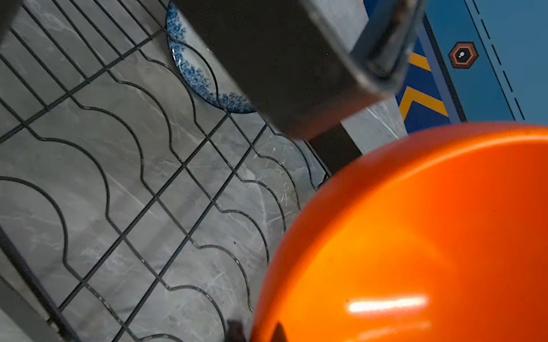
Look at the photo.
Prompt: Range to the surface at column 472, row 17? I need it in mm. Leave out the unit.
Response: 638

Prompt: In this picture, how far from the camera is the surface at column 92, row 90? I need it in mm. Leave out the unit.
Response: 280

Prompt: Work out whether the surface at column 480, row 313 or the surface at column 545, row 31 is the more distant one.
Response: surface at column 545, row 31

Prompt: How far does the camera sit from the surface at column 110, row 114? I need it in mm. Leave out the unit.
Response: 286

